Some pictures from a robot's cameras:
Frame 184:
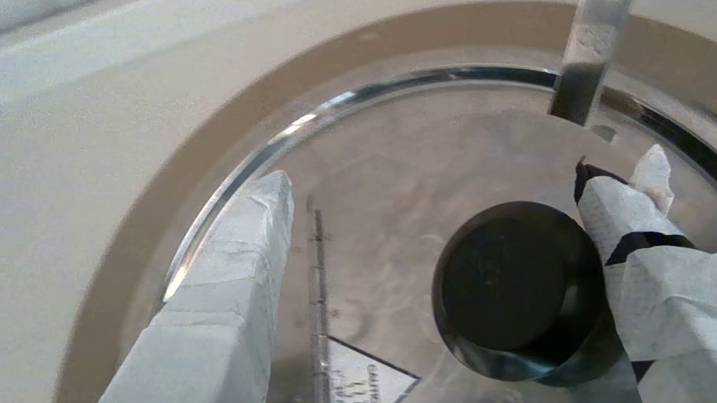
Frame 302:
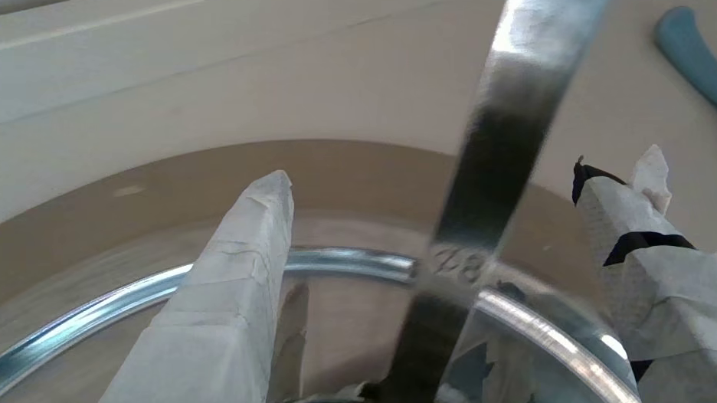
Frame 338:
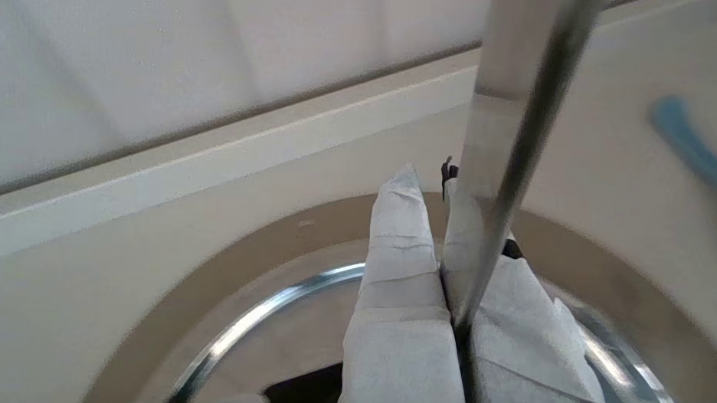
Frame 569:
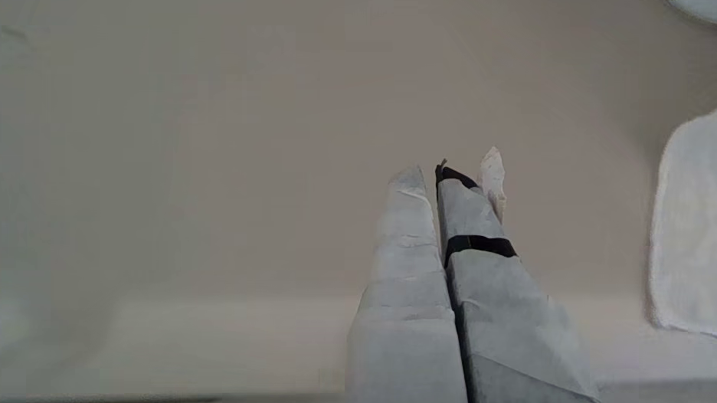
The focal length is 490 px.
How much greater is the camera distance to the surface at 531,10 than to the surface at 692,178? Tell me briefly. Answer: 0.043 m behind.
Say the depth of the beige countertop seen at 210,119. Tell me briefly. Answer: The camera is 0.273 m from the beige countertop seen at 210,119.
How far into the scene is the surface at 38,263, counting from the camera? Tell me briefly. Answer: About 0.248 m from the camera.
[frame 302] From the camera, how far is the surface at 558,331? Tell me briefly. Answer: It's 0.125 m away.
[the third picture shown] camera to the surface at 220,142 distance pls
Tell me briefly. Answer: I'd say 0.269 m.
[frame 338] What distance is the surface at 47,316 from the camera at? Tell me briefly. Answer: Depth: 0.251 m.
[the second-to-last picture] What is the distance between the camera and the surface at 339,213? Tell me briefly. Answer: 0.266 m from the camera.
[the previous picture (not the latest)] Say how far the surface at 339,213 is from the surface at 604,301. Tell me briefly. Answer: Estimated: 0.140 m.
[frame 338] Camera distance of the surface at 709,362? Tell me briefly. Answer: It's roughly 0.215 m from the lens.
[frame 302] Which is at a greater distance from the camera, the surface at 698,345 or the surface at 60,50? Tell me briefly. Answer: The surface at 60,50 is farther.
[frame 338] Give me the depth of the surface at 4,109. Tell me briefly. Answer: Its depth is about 0.243 m.
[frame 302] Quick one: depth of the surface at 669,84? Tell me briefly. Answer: Its depth is about 0.193 m.
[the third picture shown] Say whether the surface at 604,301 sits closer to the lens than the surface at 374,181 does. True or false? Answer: true
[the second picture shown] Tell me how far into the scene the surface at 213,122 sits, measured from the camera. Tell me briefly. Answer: Looks like 0.174 m.
